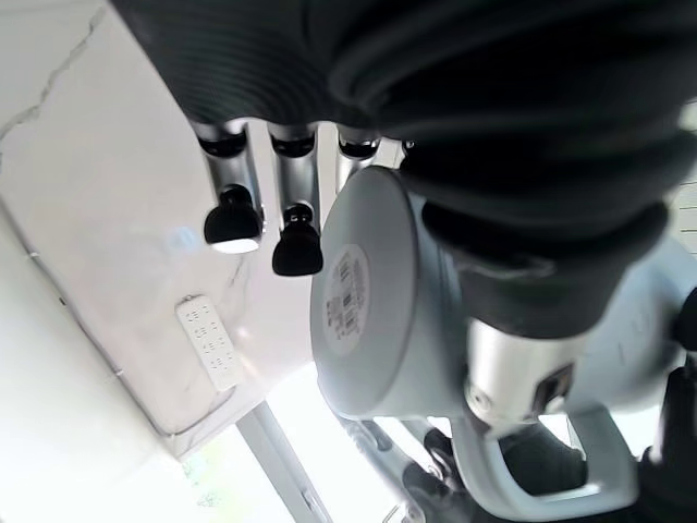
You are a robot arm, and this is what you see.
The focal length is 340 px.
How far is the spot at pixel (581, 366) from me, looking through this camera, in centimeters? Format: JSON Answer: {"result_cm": 10}
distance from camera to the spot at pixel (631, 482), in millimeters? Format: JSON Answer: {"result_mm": 110}
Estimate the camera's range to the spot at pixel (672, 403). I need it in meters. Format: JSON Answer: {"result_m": 0.11}
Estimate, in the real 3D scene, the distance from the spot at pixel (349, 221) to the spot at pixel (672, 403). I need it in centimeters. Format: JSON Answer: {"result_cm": 12}
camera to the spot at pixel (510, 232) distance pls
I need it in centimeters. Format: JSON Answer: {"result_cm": 6}
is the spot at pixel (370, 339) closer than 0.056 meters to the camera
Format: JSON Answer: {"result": false}
